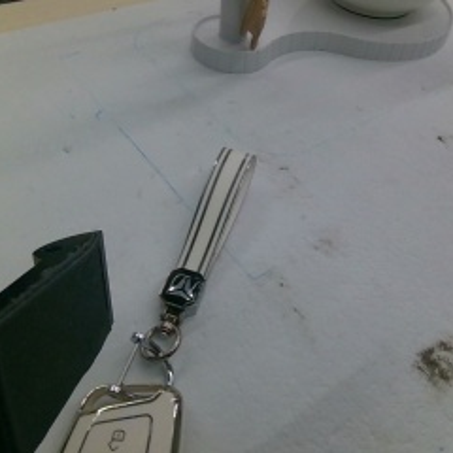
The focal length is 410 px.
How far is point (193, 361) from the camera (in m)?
0.16
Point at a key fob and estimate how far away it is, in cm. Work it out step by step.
Location: (129, 419)
Endpoints: (78, 419), (180, 419)
Size in pixels = 180 − 78 = 102 px
Physical size ≈ 3.3 cm
Depth = focal length × physical size ÷ size in pixels = 410 × 3.3 ÷ 102 = 13.3 cm
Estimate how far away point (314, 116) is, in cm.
27.0
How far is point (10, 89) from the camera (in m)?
0.25
